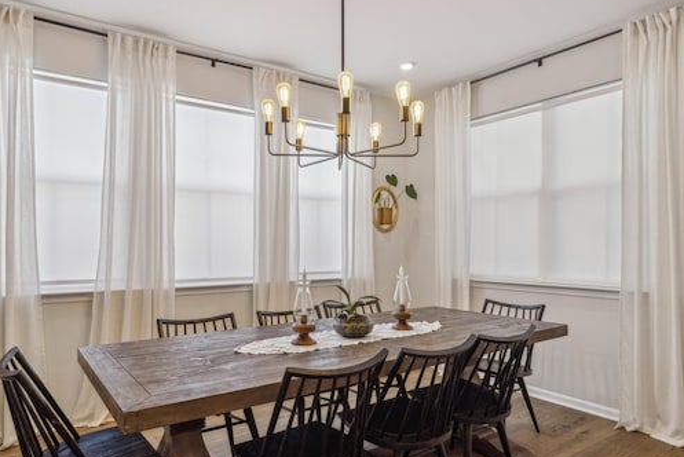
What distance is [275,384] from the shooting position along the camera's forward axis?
174 cm

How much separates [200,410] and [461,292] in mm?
3265

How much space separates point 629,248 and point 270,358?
262cm

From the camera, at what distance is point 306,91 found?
4363 millimetres

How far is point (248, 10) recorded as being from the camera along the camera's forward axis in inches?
123

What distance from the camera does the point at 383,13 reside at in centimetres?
320

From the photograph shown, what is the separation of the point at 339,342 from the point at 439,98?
122 inches

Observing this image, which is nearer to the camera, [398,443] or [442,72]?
[398,443]

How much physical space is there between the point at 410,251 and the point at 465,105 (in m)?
1.57

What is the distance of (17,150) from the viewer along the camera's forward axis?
2.89m

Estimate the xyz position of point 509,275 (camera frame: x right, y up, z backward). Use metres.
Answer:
(1.49, -0.43, -4.17)

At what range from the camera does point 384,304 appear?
472 cm

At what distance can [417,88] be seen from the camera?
476 centimetres

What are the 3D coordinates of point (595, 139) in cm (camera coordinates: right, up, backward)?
(193, 67, -366)

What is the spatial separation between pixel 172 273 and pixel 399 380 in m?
2.11

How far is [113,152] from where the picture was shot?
10.6 ft

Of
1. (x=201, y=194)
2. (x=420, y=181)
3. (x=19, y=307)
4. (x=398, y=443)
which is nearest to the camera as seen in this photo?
(x=398, y=443)

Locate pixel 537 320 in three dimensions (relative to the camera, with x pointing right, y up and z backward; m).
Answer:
(1.34, -0.63, -3.21)

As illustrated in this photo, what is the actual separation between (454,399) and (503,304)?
1.44m

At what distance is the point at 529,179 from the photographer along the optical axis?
409 cm

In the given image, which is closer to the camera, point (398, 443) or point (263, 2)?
point (398, 443)

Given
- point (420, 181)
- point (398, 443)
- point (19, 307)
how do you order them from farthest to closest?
point (420, 181), point (19, 307), point (398, 443)
